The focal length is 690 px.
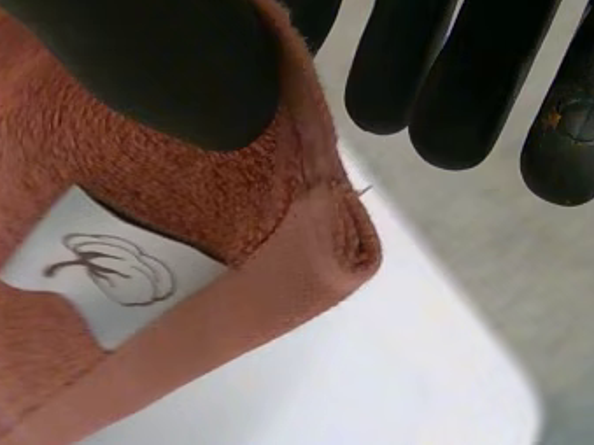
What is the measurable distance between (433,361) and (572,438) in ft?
0.825

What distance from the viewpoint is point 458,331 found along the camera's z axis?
29.85 inches

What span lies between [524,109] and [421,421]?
0.334 m

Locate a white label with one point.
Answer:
(106, 267)

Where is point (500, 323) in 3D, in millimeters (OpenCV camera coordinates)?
(239, 118, 801)

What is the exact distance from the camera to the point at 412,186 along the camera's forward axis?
797 mm

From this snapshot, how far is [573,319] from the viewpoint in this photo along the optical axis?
2.481 ft

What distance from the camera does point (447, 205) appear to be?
0.783 metres

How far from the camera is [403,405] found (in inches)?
24.37

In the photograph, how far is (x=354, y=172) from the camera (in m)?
0.811

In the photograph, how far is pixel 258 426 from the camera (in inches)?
20.09

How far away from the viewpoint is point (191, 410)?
0.495 meters

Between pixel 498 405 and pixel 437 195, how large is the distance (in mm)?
238

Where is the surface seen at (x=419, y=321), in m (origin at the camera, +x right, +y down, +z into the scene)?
(0.130, 0.103, 0.725)
